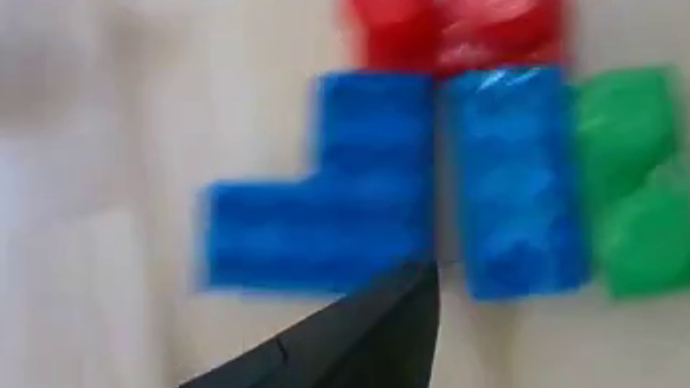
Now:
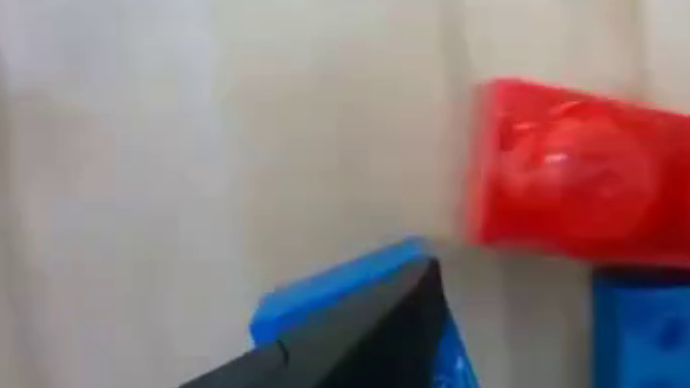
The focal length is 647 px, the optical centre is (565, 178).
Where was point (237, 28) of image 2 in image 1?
out of view
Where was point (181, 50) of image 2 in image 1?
out of view
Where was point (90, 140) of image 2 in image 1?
[175, 46]
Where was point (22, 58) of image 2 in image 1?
[146, 9]
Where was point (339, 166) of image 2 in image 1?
[299, 43]
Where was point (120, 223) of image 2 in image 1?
[190, 89]
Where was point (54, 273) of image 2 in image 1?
[161, 118]
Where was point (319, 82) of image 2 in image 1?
out of view
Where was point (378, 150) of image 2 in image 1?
[320, 31]
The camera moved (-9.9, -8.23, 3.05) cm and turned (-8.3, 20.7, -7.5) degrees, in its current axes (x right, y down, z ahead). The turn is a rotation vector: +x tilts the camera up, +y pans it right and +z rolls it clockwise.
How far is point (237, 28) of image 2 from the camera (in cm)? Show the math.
Same point in image 1: out of view, so can't triangulate
Depth ≈ 11.6 cm
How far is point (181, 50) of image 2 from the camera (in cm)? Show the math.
Same point in image 1: out of view, so can't triangulate
Depth ≈ 11.4 cm
